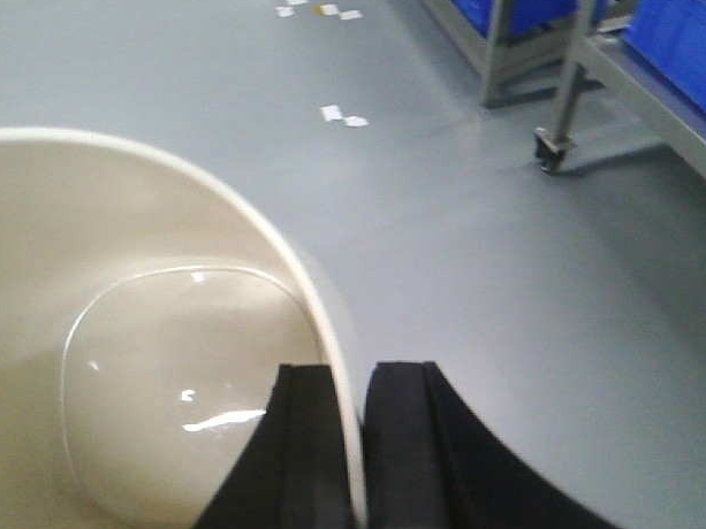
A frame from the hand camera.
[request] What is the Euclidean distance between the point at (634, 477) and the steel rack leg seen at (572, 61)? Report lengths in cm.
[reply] 87.9 centimeters.
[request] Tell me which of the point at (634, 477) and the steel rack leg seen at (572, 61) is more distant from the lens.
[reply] The steel rack leg seen at (572, 61).
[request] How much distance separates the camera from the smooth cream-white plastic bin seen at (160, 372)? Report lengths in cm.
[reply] 21.8 centimeters.
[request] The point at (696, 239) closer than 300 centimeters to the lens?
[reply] Yes.
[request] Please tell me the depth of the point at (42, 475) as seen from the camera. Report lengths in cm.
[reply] 20.8 centimeters.
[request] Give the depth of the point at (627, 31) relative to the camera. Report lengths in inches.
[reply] 45.9 inches.
